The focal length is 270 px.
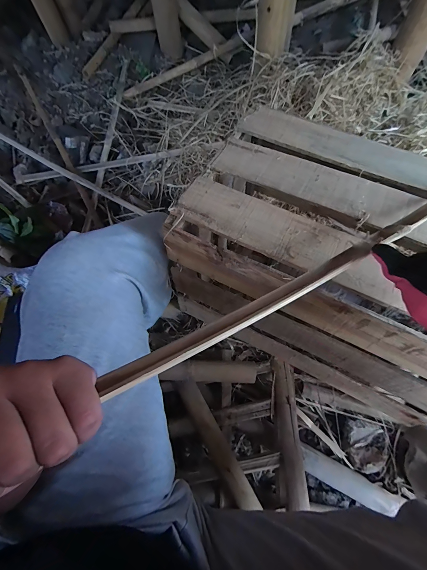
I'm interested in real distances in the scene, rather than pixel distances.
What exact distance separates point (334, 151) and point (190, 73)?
969 millimetres

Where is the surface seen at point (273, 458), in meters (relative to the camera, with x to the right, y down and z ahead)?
(0.126, 0.368, 0.567)

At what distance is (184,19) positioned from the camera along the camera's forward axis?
1.060 meters

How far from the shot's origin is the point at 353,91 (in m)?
0.829

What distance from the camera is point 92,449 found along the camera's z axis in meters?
0.309

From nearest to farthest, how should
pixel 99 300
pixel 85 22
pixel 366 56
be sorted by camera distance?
pixel 99 300, pixel 366 56, pixel 85 22

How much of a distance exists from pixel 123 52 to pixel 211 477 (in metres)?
1.560

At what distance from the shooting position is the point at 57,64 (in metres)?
1.134

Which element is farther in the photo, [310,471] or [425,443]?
[310,471]

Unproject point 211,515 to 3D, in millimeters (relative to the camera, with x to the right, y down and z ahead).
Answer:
(-2, 351, 409)

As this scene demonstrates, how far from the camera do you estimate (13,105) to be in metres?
1.052

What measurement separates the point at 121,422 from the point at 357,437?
0.560 metres

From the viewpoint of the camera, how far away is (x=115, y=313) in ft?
1.046

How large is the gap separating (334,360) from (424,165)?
374mm

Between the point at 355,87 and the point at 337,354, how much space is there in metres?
0.839

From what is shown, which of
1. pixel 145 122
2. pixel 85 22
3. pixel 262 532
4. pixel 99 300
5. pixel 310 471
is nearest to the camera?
pixel 99 300

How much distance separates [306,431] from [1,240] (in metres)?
0.954

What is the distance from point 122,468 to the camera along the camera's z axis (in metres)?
0.328

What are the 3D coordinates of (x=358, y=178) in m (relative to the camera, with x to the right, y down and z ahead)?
(0.244, -0.178, 0.450)

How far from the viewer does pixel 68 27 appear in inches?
45.69

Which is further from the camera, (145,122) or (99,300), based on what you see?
(145,122)

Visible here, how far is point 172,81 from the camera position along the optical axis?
1099 millimetres

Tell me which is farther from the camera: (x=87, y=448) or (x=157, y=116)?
(x=157, y=116)
